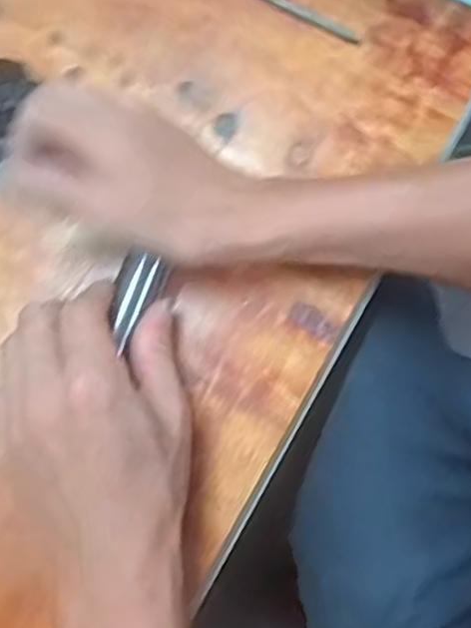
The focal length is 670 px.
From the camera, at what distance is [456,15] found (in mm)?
397

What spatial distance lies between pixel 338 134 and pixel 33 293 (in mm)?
199

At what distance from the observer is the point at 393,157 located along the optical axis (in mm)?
385

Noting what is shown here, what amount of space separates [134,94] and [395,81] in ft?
0.518

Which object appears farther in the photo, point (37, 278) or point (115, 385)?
point (37, 278)

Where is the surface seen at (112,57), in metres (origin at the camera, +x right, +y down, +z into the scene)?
(-0.075, -0.157, 0.403)

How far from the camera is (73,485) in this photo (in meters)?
0.300

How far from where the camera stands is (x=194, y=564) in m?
0.360

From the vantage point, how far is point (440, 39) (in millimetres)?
396

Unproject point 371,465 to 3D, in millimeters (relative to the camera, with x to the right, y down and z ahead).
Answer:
(84, 93, 414)

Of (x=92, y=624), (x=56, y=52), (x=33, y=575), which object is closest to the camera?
(x=92, y=624)

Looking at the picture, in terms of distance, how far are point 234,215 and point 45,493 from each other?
15.3 cm

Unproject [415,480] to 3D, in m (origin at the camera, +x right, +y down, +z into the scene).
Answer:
(0.112, 0.103, 0.415)

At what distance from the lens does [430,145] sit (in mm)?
386

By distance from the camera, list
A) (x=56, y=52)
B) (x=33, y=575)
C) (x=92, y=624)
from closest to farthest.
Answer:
(x=92, y=624) < (x=33, y=575) < (x=56, y=52)

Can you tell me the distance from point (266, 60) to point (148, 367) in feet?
0.666

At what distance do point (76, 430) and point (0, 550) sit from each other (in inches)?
4.06

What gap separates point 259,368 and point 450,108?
194mm

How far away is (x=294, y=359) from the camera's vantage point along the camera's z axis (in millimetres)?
371

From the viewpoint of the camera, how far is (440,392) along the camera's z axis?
43.1cm

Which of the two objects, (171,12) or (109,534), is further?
(171,12)

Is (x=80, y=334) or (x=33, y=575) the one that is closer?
(x=80, y=334)

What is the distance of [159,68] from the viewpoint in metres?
0.401
